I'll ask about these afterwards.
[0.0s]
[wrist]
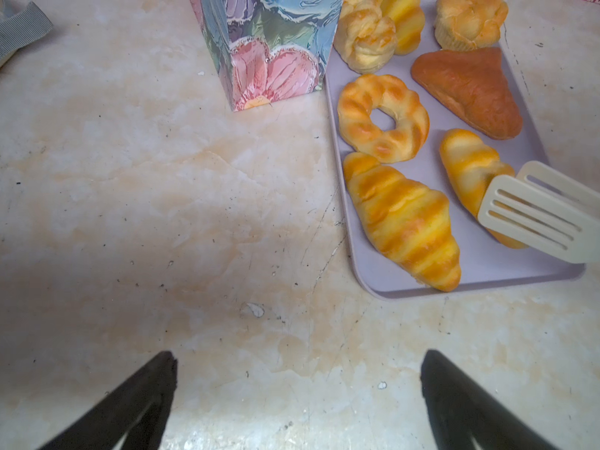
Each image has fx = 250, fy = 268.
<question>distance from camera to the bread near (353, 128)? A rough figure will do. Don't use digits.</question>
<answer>two hundred sixty-four millimetres</answer>
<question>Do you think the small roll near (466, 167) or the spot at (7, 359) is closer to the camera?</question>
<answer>the spot at (7, 359)</answer>
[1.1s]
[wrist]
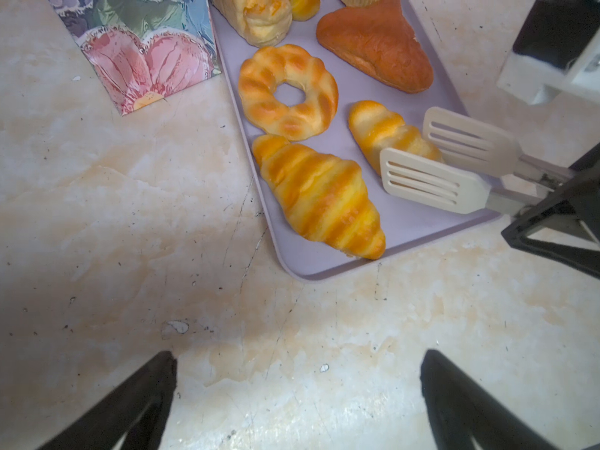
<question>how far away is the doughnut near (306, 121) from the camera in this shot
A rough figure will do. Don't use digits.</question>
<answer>two hundred forty-eight millimetres</answer>
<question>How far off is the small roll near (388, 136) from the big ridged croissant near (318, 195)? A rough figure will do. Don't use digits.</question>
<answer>one hundred six millimetres</answer>
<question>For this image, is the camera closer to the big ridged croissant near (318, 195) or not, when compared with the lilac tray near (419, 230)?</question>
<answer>yes</answer>
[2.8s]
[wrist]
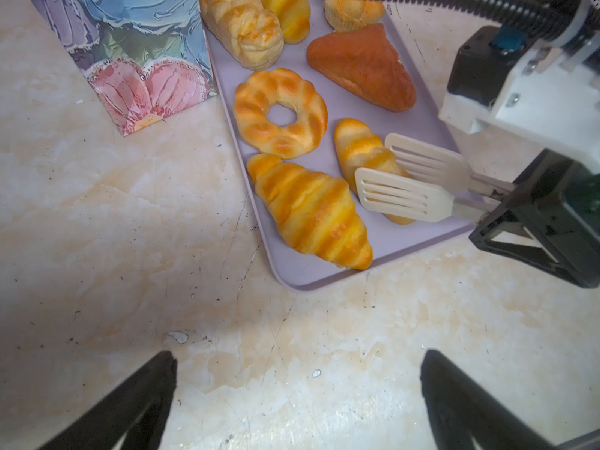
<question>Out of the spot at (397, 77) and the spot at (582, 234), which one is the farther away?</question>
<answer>the spot at (397, 77)</answer>
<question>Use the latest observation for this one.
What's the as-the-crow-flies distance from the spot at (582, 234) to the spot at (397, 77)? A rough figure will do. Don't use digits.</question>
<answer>two hundred fifty millimetres</answer>
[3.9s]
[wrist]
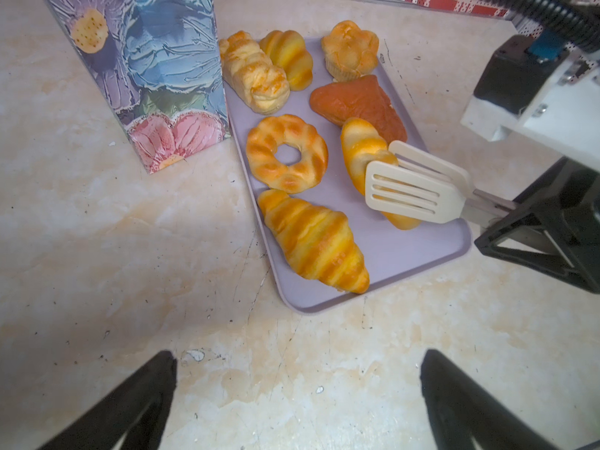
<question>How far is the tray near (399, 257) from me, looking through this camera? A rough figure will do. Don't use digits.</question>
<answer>three hundred eighteen millimetres</answer>
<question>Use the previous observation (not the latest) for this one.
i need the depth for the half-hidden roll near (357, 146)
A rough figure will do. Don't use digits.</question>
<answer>two hundred sixty-nine millimetres</answer>
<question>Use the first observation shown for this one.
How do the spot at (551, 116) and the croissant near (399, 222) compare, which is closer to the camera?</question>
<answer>the croissant near (399, 222)</answer>
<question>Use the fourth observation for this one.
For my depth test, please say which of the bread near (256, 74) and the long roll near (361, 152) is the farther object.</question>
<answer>the bread</answer>
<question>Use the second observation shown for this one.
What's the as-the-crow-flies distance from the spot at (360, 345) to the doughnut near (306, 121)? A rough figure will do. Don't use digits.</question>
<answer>two hundred three millimetres</answer>
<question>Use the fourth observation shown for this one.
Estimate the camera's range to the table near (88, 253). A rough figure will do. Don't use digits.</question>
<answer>two hundred fifty-six millimetres</answer>
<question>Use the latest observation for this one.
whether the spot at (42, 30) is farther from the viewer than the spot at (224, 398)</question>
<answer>yes</answer>
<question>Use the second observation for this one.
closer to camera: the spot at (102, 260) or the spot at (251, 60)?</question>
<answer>the spot at (102, 260)</answer>
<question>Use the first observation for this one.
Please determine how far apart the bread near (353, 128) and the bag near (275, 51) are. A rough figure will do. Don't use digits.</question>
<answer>one hundred three millimetres</answer>
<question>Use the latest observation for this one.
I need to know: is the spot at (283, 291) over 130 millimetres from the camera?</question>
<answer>yes</answer>
